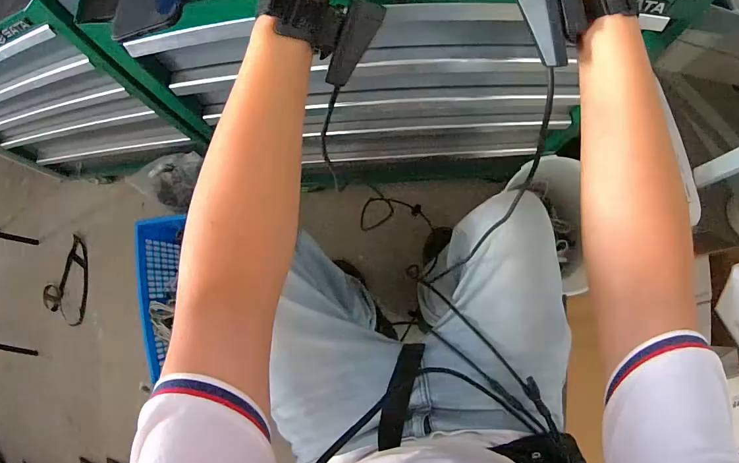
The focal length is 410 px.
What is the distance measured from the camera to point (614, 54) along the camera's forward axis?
8.92 inches

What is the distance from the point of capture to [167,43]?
0.354m

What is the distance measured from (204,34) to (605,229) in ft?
1.329

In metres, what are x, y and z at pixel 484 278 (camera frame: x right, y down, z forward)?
(0.159, 0.068, 0.552)

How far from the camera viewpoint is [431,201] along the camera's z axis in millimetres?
1022

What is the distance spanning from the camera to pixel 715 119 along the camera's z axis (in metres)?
0.996

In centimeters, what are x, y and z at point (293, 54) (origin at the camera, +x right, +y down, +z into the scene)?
(-5.4, -11.7, 25.2)

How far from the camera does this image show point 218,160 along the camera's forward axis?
0.252 meters

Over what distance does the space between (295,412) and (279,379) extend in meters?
0.054

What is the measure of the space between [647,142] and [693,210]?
67.2cm

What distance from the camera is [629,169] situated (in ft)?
0.778

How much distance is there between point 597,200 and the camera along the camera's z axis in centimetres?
26.3

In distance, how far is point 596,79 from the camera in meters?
0.245

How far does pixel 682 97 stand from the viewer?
0.988 metres

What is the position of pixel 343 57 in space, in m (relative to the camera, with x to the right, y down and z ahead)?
(-0.022, -0.129, 0.285)
